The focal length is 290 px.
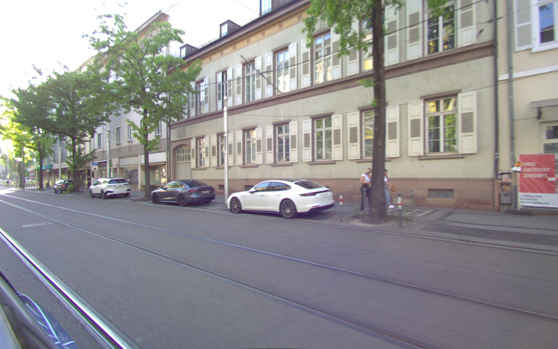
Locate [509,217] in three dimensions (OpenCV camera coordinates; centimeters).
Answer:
(763, 137, 943)

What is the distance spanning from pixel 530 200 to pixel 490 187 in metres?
1.29

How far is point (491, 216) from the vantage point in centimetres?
971

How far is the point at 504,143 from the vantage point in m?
10.6

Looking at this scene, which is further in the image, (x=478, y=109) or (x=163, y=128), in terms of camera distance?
(x=163, y=128)

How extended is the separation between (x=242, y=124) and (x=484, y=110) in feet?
44.5

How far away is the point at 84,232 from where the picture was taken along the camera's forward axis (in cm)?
817

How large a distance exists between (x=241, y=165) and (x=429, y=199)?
11.9m

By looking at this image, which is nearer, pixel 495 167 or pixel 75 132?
pixel 495 167

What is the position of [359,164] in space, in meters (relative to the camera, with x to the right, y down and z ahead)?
(4.19, -0.44, 14.36)

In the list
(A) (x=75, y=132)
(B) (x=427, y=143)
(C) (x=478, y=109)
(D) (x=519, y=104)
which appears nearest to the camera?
(D) (x=519, y=104)

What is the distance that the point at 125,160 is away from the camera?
3315 centimetres

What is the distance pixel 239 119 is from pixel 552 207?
1648cm

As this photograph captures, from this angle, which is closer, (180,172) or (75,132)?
(180,172)

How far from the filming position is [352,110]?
1457 cm

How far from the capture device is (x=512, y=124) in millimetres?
10357

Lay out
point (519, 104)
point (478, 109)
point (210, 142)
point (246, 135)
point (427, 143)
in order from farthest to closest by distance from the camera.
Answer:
point (210, 142) → point (246, 135) → point (427, 143) → point (478, 109) → point (519, 104)

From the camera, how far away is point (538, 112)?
393 inches

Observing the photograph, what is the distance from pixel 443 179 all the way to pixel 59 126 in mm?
36659

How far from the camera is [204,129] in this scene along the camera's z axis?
2303cm

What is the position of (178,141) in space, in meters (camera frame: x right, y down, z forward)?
(-8.49, -2.71, 25.53)

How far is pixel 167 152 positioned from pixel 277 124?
1331cm

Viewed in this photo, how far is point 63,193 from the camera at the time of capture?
31.7m
